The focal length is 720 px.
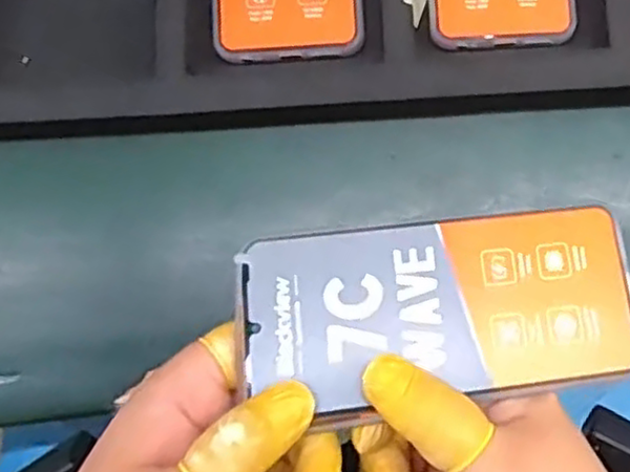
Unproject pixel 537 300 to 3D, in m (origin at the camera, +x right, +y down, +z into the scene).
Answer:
(0.094, 0.028, 0.297)

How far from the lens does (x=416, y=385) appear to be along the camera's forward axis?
0.907 ft

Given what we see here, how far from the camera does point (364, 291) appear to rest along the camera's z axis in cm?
30.4

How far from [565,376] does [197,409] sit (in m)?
0.14

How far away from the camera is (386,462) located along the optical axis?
0.31 metres

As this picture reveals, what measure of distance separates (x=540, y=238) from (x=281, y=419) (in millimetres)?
128

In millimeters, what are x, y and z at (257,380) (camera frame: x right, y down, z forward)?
(-20, 56, 300)

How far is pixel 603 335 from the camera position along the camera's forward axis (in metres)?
0.29

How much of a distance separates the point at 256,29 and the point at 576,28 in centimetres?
17.1

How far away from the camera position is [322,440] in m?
0.30

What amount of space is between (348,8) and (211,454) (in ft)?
0.75

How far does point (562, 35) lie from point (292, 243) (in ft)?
0.60

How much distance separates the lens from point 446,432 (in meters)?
0.27

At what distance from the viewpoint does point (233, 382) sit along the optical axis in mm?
304

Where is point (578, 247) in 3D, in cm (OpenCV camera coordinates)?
(11.4, 0.6, 30.0)

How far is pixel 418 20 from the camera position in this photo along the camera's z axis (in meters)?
0.38

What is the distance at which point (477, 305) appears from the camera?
0.976 ft
